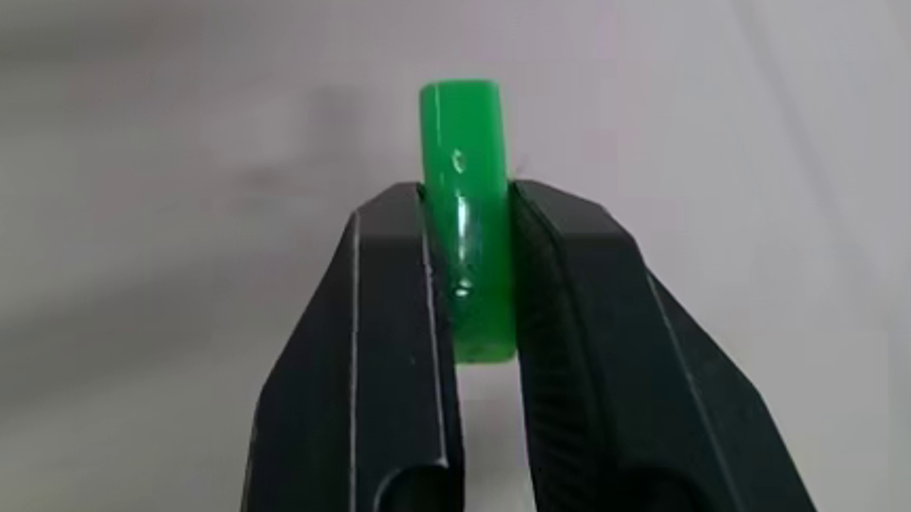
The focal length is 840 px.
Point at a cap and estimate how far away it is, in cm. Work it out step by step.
Position in the image: (468, 166)
Endpoints: (459, 79), (476, 362)
Apparent span = √((476 − 459)² + (362 − 79)²) = 284 px
Actual span ≈ 3.3 cm
Distance = focal length × actual span / apparent span = 840 × 3.3 / 284 = 9.8 cm
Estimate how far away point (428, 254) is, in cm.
7.7
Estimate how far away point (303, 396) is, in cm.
6.5
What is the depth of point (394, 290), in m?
0.07
